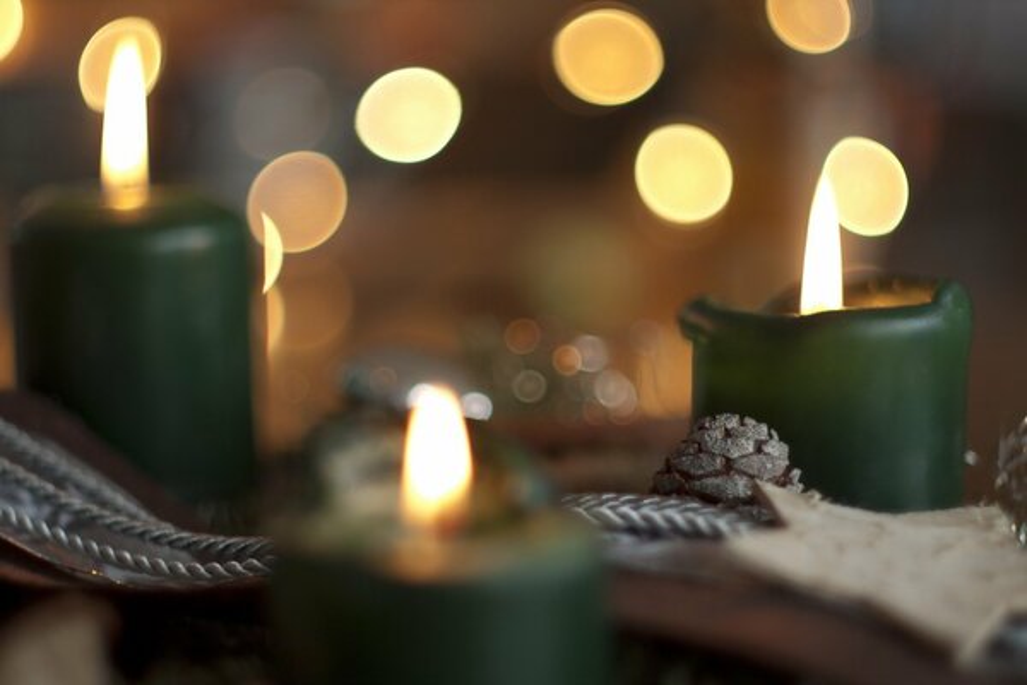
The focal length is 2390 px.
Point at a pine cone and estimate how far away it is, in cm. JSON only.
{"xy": [726, 461], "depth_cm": 49.5}
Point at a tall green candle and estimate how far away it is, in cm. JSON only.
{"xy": [141, 310], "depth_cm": 60.9}
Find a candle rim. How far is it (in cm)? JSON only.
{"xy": [767, 315], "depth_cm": 51.4}
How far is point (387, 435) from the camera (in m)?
0.422
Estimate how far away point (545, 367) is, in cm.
78.5
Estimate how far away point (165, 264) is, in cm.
61.2
